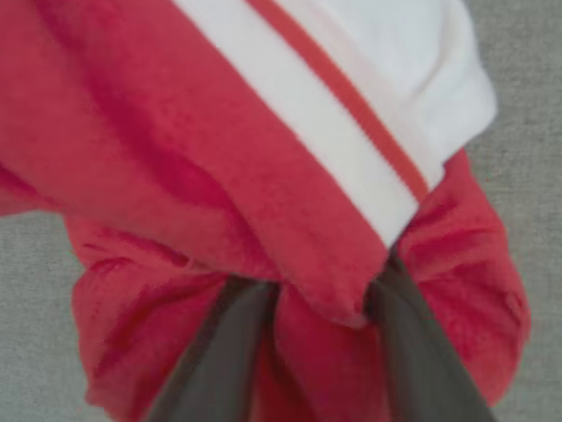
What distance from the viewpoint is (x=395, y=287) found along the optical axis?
79 mm

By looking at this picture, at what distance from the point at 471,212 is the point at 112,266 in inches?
4.07

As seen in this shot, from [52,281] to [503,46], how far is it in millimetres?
166

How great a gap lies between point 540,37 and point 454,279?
0.224 ft

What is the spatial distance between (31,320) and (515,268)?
0.172 metres

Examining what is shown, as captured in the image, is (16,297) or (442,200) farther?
(16,297)

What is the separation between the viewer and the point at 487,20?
3.29 inches

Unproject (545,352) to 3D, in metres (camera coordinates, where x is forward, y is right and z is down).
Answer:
(0.099, 0.082, 0.044)

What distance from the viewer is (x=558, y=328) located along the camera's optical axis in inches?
3.81

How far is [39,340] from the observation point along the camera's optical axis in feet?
0.455

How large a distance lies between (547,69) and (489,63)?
0.015 metres

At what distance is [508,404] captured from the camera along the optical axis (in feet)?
0.345

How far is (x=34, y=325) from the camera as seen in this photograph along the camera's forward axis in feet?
0.452

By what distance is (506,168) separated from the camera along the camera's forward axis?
9.0cm

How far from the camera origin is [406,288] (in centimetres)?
7.9

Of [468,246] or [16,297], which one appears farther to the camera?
[16,297]

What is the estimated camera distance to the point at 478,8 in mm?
83

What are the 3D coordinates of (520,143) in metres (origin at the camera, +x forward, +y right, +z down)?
(0.088, 0.066, -0.019)

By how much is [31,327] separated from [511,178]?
0.582 feet

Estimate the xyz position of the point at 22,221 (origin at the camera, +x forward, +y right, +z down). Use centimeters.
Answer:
(12.9, -9.4, 0.4)
